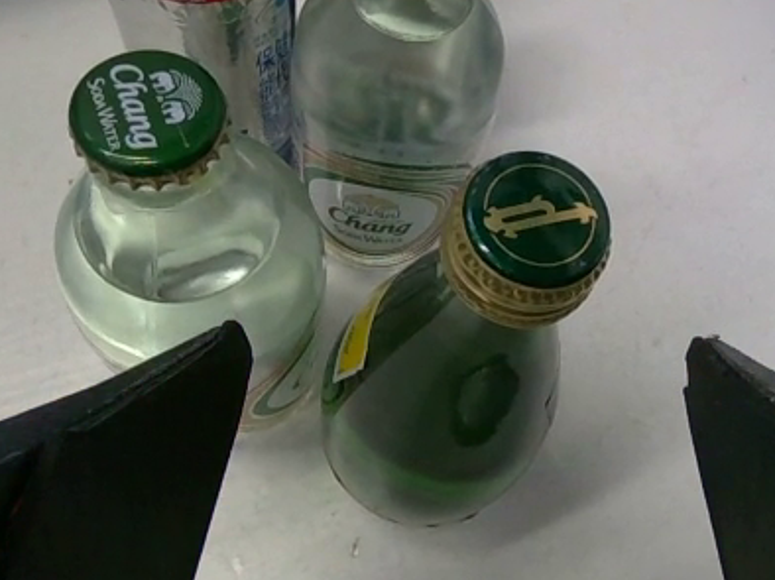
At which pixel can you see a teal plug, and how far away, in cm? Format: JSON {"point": null, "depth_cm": null}
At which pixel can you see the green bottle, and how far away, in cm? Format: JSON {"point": [461, 374], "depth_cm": 16.9}
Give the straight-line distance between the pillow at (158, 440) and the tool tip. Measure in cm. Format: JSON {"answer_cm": null}
